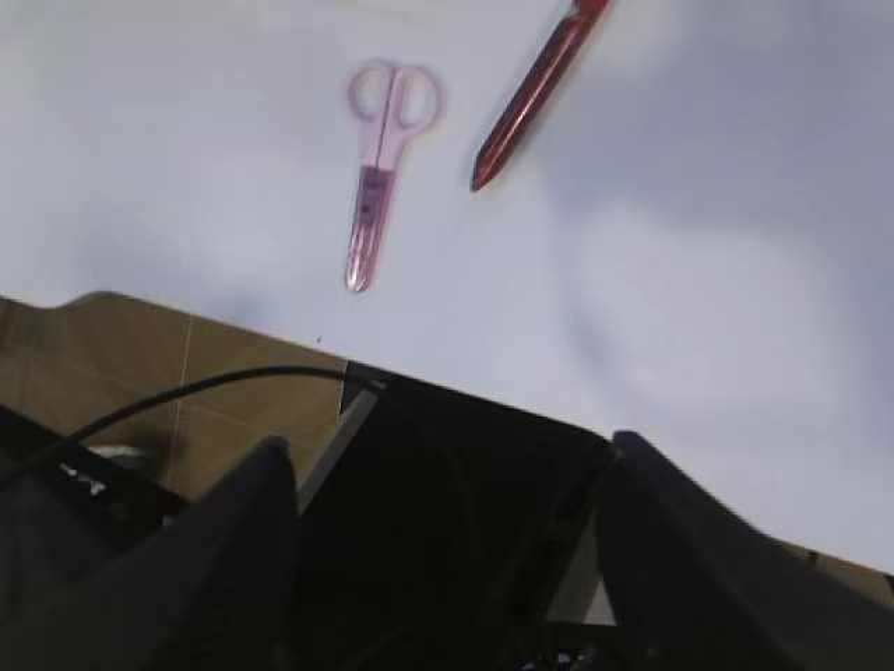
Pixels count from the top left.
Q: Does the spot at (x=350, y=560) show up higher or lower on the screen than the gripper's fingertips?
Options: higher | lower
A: lower
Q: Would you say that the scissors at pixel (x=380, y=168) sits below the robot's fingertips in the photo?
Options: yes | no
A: no
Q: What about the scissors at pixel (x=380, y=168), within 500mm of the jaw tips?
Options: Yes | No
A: Yes
